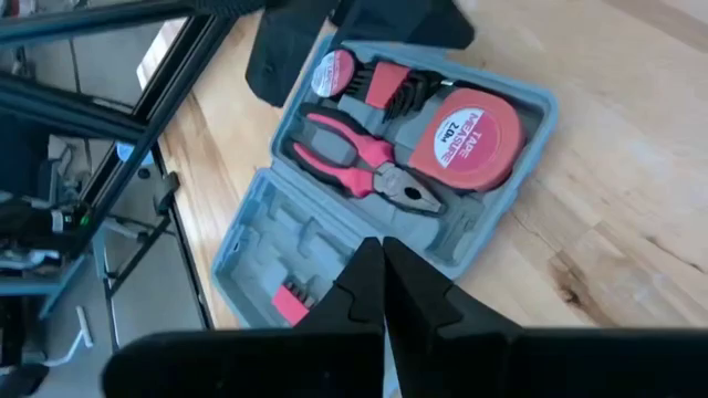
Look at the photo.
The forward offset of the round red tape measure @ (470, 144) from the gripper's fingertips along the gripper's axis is 0.116 meters.
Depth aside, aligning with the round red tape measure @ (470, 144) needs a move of 0.060 meters right and 0.012 meters up.
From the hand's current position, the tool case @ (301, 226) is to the left.
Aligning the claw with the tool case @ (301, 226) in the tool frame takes 0.054 meters left and 0.072 meters down.
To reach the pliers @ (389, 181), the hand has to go right.
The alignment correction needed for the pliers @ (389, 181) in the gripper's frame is 0.015 meters right and 0.020 meters down.
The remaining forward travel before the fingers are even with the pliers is 0.141 meters.
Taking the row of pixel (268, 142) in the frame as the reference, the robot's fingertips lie below it.
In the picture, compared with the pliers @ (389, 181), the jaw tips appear lower.
